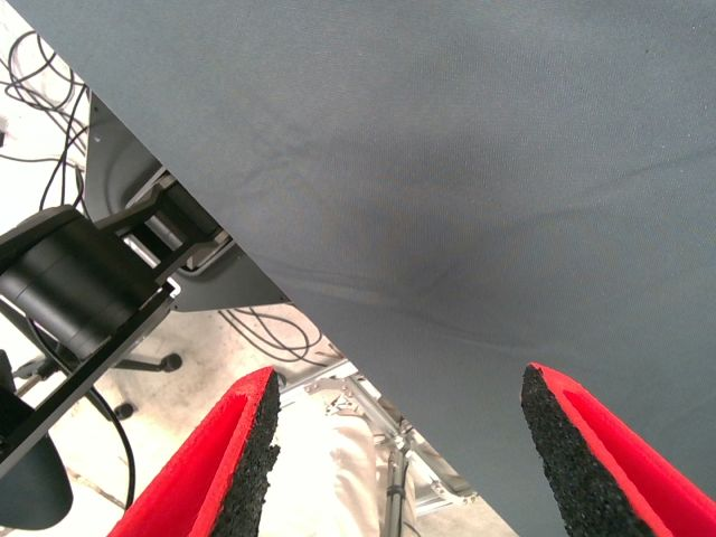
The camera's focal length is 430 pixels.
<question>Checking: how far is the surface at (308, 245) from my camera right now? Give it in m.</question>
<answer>0.261 metres</answer>
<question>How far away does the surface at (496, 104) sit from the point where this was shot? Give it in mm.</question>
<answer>211 millimetres</answer>
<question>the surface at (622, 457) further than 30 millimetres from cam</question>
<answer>yes</answer>
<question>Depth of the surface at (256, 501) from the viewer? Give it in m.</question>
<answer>0.079 metres</answer>
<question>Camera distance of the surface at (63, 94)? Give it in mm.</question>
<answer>1139 millimetres</answer>
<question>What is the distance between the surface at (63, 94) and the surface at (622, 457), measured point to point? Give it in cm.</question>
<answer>145.1 centimetres</answer>
